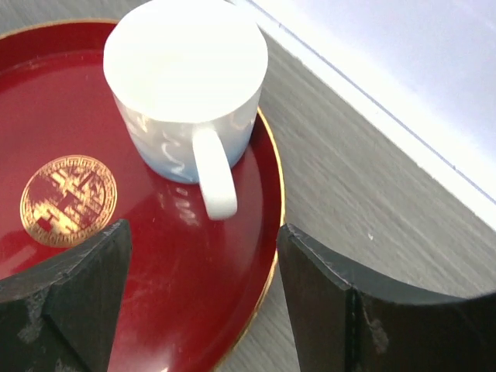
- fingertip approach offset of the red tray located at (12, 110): 14 cm.
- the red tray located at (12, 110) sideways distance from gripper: 16 cm to the left.
